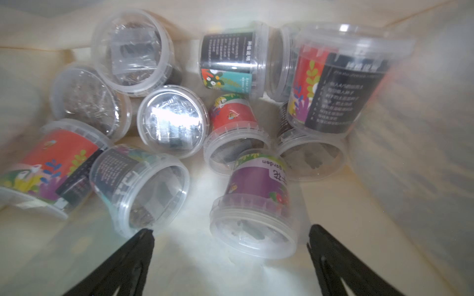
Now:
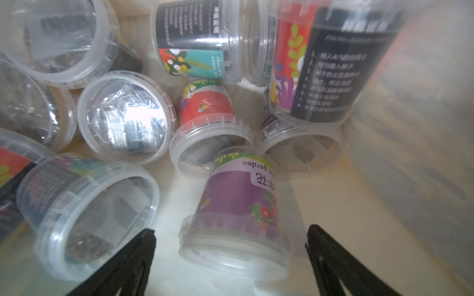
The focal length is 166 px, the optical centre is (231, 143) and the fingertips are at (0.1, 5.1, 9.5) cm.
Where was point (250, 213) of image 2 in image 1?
[269, 198]
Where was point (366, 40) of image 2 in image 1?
[362, 75]
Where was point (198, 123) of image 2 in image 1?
[229, 128]
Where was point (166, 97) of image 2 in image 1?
[204, 107]
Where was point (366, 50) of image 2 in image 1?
[363, 82]
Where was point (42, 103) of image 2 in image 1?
[111, 106]
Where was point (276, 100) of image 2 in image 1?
[293, 113]
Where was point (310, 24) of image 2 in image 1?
[323, 62]
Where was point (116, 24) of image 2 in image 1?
[173, 51]
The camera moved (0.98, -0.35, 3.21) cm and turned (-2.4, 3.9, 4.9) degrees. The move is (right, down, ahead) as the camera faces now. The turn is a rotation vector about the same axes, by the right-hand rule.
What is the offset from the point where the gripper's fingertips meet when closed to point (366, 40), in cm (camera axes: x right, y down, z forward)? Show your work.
In image 1: (362, 75)
Lens distortion: small
Corrected for the turn = (362, 75) rotated by (2.4, -3.9, -4.9) degrees = (341, 60)
Disparity in x = 341 - 366 = -25 px
Pixels from centre = 341 - 231 = 110 px
Depth = (focal length * move right - pixels from centre * move ahead) / disparity = (166 * 0.98 - 110 * 3.21) / (-25) = (162.68 - 353.1) / (-25) = -190.42 / (-25) = 7.6 cm
Right of the camera: about 6.2 cm
Down from the camera: about -4.4 cm
Offset = (right, down, depth) - fingertips = (6.2, -4.4, 7.6) - (0.1, 5.1, 9.5) = (6.1, -9.5, -1.9) cm
Between the fingers? no
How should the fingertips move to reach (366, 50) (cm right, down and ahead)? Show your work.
In image 1: (363, 82)
Lens distortion: small
Corrected for the turn = (363, 82) rotated by (2.4, -3.9, -4.9) degrees = (342, 67)
Disparity in x = 342 - 366 = -24 px
Pixels from centre = 342 - 231 = 111 px
Depth = (focal length * move right - pixels from centre * move ahead) / disparity = (166 * 0.98 - 111 * 3.21) / (-24) = (162.68 - 356.31) / (-24) = -193.63 / (-24) = 8.1 cm
Right of the camera: about 6.6 cm
Down from the camera: about -4.2 cm
Offset = (right, down, depth) - fingertips = (6.6, -4.2, 8.1) - (0.1, 5.1, 9.5) = (6.5, -9.3, -1.4) cm
Between the fingers? no
